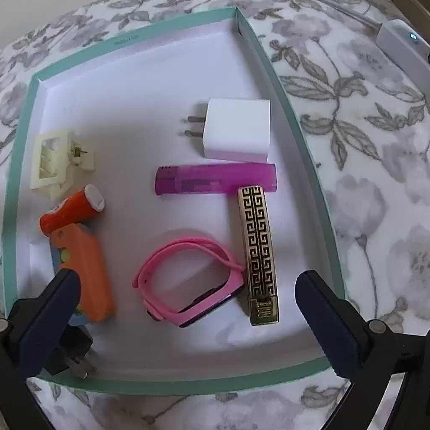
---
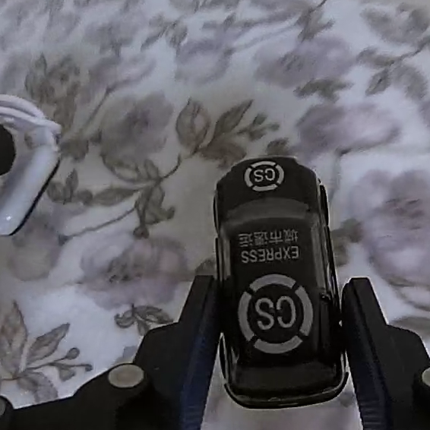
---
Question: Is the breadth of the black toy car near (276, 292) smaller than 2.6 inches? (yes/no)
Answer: yes

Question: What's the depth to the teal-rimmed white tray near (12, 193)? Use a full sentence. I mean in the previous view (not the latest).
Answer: The estimated depth of the teal-rimmed white tray near (12, 193) from the camera is 7.4 inches.

